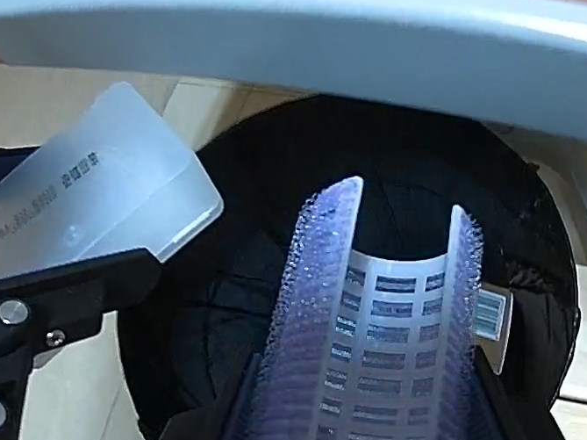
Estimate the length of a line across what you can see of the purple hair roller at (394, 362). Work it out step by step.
Physical span ≈ 4.0 cm
Edge pixels: (266, 344), (470, 373)
Span in pixels = sqrt((470 - 266)^2 + (373 - 344)^2) = 206 px
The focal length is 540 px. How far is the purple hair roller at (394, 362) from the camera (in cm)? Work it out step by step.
Distance = focal length * physical span / span in pixels = 540 * 4.0 / 206 = 10.5 cm
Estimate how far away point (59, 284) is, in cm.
11.5
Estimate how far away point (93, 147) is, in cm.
14.5
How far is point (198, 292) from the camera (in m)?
0.335
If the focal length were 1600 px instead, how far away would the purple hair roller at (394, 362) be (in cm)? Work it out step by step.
Distance = focal length * physical span / span in pixels = 1600 * 4.0 / 206 = 31.1 cm
